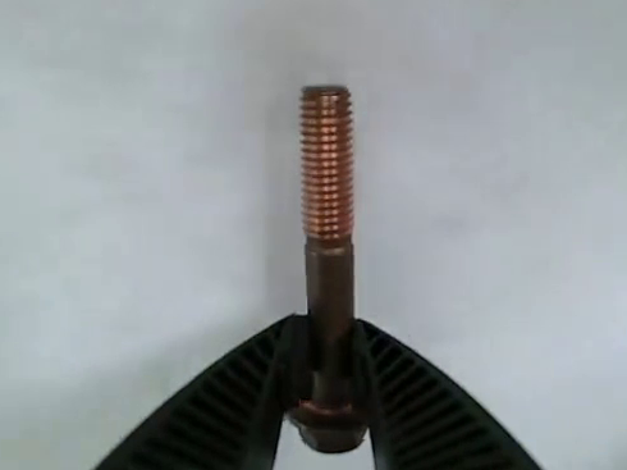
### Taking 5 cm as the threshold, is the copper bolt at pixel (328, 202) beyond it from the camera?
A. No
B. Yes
B. Yes

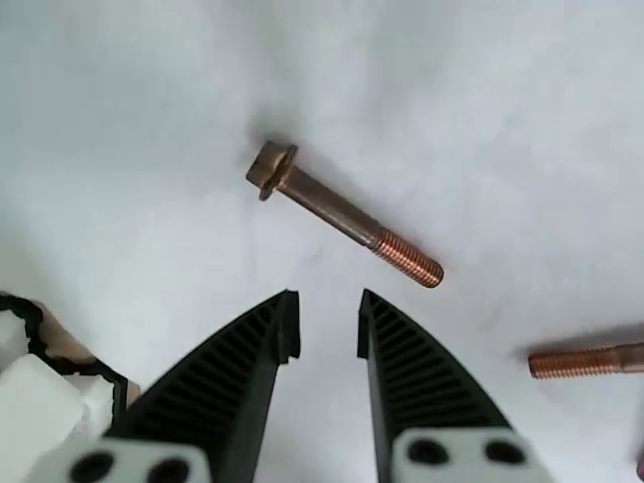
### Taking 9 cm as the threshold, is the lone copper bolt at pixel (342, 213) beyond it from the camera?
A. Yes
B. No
A. Yes

